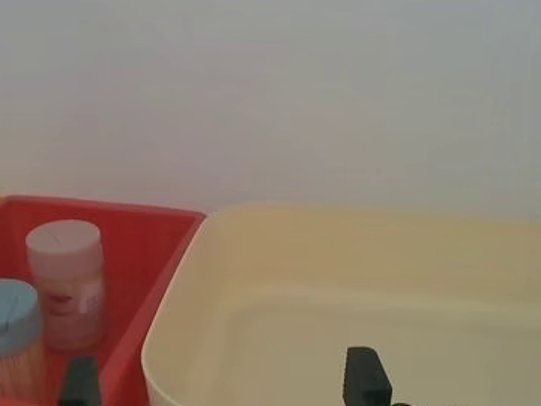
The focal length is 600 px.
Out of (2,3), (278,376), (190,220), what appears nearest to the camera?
(278,376)

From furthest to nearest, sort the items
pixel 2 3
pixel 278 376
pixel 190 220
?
1. pixel 2 3
2. pixel 190 220
3. pixel 278 376

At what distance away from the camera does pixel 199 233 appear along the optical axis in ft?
1.34

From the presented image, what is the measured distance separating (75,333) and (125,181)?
195 millimetres

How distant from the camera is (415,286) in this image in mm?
484

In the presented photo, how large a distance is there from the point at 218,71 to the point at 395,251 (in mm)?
208

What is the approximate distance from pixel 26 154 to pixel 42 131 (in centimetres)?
3.1

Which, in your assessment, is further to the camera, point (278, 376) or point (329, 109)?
point (329, 109)

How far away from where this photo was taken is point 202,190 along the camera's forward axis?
1.797ft

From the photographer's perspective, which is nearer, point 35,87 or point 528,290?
point 528,290

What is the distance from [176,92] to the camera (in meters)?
0.52

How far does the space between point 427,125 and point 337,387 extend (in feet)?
0.77

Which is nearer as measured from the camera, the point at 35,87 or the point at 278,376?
the point at 278,376

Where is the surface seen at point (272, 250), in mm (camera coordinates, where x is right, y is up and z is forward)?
(1, -39, 482)

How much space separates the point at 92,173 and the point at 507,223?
358mm

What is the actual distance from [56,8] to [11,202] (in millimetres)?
172

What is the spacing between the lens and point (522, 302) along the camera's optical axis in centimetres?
48.1

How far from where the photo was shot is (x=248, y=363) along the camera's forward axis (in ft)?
1.33

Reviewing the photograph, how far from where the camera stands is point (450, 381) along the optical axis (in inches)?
15.88

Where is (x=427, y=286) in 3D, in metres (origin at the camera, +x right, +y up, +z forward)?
(0.122, -0.066, 0.483)

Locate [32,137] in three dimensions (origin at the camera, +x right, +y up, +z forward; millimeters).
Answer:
(-226, 63, 544)

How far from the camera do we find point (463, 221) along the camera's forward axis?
0.47 meters

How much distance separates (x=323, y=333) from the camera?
44.5cm
